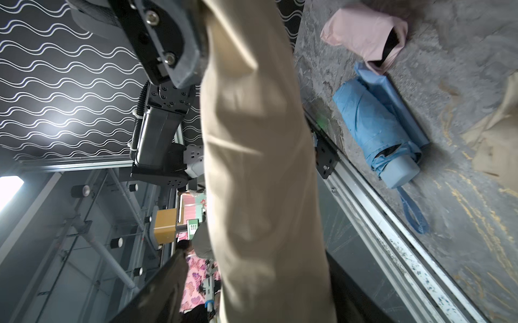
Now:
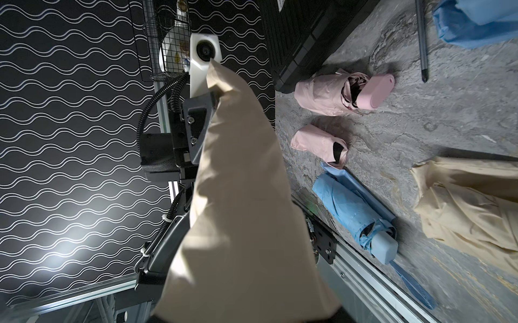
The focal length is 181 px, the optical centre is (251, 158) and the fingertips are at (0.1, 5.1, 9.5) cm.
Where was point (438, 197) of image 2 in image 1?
out of view
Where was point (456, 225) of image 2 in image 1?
out of view
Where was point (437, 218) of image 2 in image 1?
[513, 147]
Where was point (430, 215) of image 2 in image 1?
[505, 142]
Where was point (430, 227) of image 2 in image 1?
[487, 158]
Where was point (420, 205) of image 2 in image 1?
[497, 128]
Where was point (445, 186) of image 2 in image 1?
out of view
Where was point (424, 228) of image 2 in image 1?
[477, 158]
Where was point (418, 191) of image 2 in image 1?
[495, 112]
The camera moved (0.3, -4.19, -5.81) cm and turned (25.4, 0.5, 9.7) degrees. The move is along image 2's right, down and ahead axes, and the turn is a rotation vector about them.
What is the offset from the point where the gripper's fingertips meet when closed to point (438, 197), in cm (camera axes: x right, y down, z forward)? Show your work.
Match in image 1: out of view, so can't triangulate
Estimated depth: about 19.8 cm
Right of the camera: about 20.6 cm
Down from the camera: about 4.1 cm
From the fingertips = (right, down, depth) - fingertips = (20.6, 4.1, 19.8) - (0.1, 5.1, 9.5) = (20.5, -1.0, 10.3) cm
Is that point where the fingertips would close? no
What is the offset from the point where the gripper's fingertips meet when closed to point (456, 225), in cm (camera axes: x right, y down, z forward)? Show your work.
Match in image 1: out of view, so can't triangulate
Estimated depth: about 18.6 cm
Right of the camera: about 21.1 cm
Down from the camera: about 6.4 cm
From the fingertips = (right, down, depth) - fingertips = (21.1, 6.4, 18.6) - (0.1, 5.1, 9.5) = (21.0, 1.3, 9.1) cm
Is that point where the fingertips would close? no
